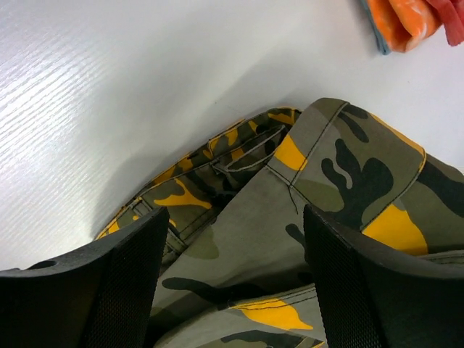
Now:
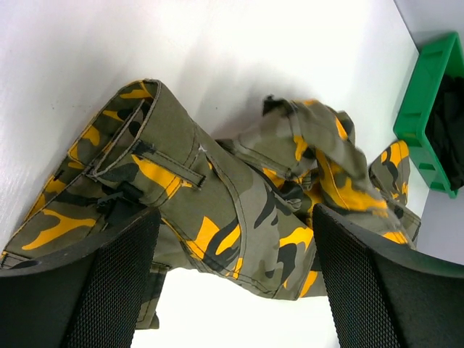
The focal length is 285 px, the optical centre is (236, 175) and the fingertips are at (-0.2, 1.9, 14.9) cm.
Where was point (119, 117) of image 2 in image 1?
[256, 129]
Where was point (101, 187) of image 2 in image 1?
[222, 181]
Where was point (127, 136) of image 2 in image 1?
[260, 149]
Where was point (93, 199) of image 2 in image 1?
[212, 188]
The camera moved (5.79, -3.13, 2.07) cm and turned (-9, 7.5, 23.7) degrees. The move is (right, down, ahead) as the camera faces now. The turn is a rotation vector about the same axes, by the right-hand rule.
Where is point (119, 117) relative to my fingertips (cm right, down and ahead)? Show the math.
Same point in image 1: (256, 129)
Lens distortion: small
Without the rotation = (256, 129) rotated by (9, -7.5, -23.7) degrees = (189, 86)
Disparity in x = 189 - 119 = 70 px
Pixels from centre = 189 - 236 = -47 px
Depth = (focal length × move right - pixels from centre × move ahead) / disparity = (285 × 5.79 - (-47) × 2.07) / 70 = (1650.15 - (-97.29)) / 70 = 1747.44 / 70 = 25.0 cm
Right of the camera = (x - centre x) × depth / focal length = (119 - 236) × 25.0 / 285 = -10.3 cm
Down from the camera = (y - centre y) × depth / focal length = (117 - 175) × 25.0 / 285 = -5.1 cm
From the fingertips = (right, down, depth) - fingertips = (-10.3, -5.1, 25.0) - (-0.2, 1.9, 14.9) = (-10.1, -7.0, 10.1) cm
If I closed now, would that point be between the fingertips? no
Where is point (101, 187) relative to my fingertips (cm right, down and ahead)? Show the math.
Same point in image 1: (222, 181)
Lens distortion: small
Without the rotation = (222, 181) rotated by (9, -7.5, -23.7) degrees = (179, 150)
Disparity in x = 179 - 101 = 78 px
Pixels from centre = 179 - 236 = -57 px
Depth = (focal length × move right - pixels from centre × move ahead) / disparity = (285 × 5.79 - (-57) × 2.07) / 78 = (1650.15 - (-117.99)) / 78 = 1768.14 / 78 = 22.7 cm
Right of the camera = (x - centre x) × depth / focal length = (101 - 236) × 22.7 / 285 = -10.8 cm
Down from the camera = (y - centre y) × depth / focal length = (187 - 175) × 22.7 / 285 = 1.0 cm
From the fingertips = (right, down, depth) - fingertips = (-10.8, 1.0, 22.7) - (-0.2, 1.9, 14.9) = (-10.6, -0.9, 7.8) cm
If I closed now, would that point be between the fingertips? no
